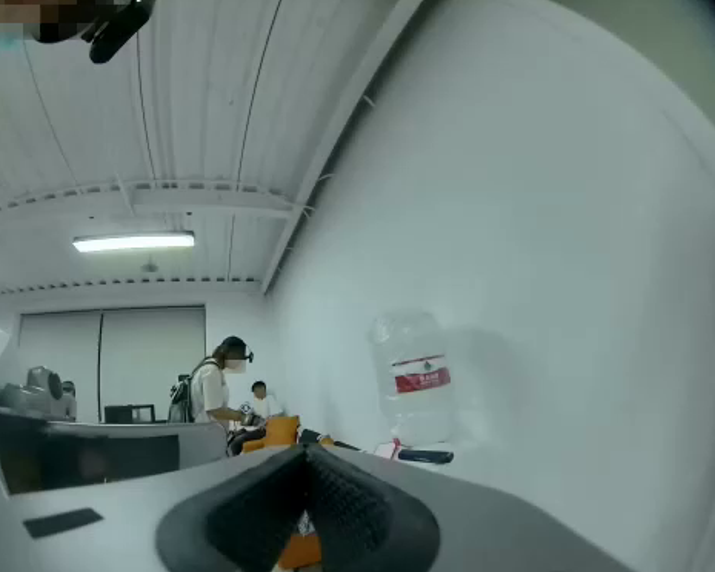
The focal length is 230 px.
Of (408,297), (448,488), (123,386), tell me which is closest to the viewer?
(448,488)

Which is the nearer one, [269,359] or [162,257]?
[162,257]

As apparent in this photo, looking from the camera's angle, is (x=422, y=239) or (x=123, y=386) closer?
(x=422, y=239)

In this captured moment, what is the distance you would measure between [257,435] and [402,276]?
97.10 inches

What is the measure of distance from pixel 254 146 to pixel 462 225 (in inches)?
62.81

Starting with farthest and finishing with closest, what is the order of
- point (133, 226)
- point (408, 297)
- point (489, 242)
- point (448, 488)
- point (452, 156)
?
point (133, 226) > point (408, 297) > point (452, 156) > point (489, 242) > point (448, 488)

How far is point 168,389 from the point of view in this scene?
2.433 metres

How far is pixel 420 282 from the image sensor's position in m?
1.062

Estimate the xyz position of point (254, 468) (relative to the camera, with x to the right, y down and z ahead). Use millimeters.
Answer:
(-37, 69, 65)

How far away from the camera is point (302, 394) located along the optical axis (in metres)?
2.257

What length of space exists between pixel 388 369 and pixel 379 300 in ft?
1.943

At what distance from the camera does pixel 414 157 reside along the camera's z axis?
1.101 m

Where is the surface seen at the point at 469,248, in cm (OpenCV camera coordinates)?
(41.6, -14.6, 86.0)

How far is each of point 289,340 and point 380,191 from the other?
204.8 centimetres

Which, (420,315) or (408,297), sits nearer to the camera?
(420,315)

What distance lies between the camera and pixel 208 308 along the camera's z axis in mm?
3076

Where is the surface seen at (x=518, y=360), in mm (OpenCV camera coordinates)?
(521, 212, 663)

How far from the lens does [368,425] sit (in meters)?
1.282

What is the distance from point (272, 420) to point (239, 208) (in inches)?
90.78

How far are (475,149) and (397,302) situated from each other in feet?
2.432

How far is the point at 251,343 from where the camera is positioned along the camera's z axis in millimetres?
3163

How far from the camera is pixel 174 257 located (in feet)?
8.005

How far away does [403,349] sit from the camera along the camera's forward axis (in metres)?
0.745
